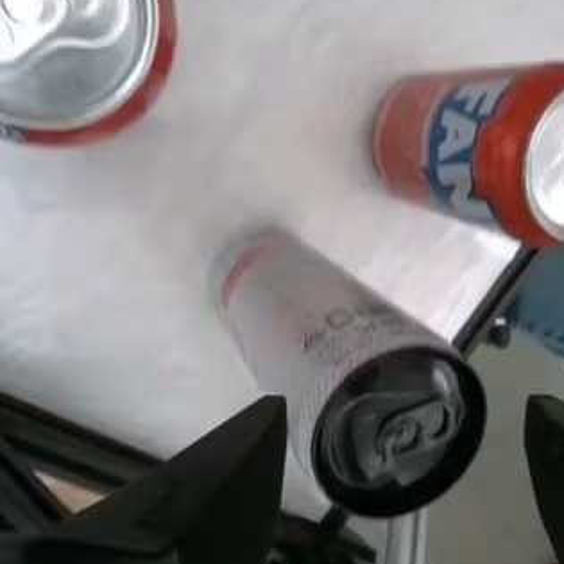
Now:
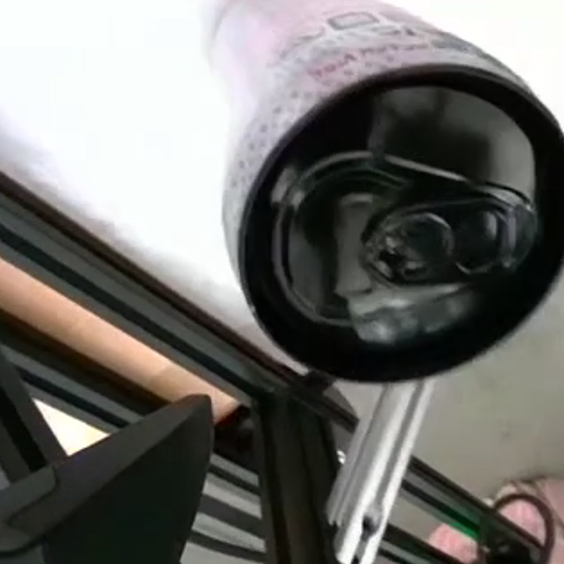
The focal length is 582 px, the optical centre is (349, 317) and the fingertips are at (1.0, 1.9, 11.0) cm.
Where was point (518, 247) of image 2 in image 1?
[456, 421]
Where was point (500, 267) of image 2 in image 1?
[449, 434]
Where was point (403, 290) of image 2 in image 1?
[400, 458]
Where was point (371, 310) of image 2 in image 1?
[384, 475]
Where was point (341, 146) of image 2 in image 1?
[356, 393]
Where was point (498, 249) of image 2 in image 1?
[446, 425]
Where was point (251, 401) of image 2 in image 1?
[281, 555]
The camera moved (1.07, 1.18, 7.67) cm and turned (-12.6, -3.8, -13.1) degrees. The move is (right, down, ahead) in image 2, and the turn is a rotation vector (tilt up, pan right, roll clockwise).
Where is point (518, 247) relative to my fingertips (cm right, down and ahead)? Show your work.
In image 1: (456, 421)
Lens distortion: small
Without the rotation = (456, 421) rotated by (12.6, 3.8, 13.1) degrees = (482, 319)
Disparity in y = 319 - 247 = 72 px
Pixels from centre = 319 - 317 = 2 px
Depth = (focal length · move down - pixels from centre · move ahead) / disparity = (582 · 1.18 - 2 · 7.67) / 72 = (686.76 - 15.34) / 72 = 671.42 / 72 = 9.3 cm
Right of the camera = (x - centre x) · depth / focal length = (518 - 349) · 9.3 / 582 = 2.7 cm
Down from the camera = (y - centre y) · depth / focal length = (247 - 317) · 9.3 / 582 = -1.1 cm
From the fingertips = (right, down, depth) - fingertips = (2.7, -1.1, 9.3) - (1.0, 1.9, 11.0) = (1.7, -3.0, -1.7) cm
Between the fingers? no
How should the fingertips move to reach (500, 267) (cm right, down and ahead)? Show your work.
In image 1: (449, 434)
Lens distortion: small
Without the rotation = (449, 434) rotated by (12.6, 3.8, 13.1) degrees = (472, 330)
Disparity in y = 330 - 267 = 63 px
Pixels from centre = 330 - 317 = 13 px
Depth = (focal length · move down - pixels from centre · move ahead) / disparity = (582 · 1.18 - 13 · 7.67) / 63 = (686.76 - 99.71) / 63 = 587.05 / 63 = 9.3 cm
Right of the camera = (x - centre x) · depth / focal length = (500 - 349) · 9.3 / 582 = 2.4 cm
Down from the camera = (y - centre y) · depth / focal length = (267 - 317) · 9.3 / 582 = -0.8 cm
From the fingertips = (right, down, depth) - fingertips = (2.4, -0.8, 9.3) - (1.0, 1.9, 11.0) = (1.4, -2.7, -1.7) cm
Between the fingers? no
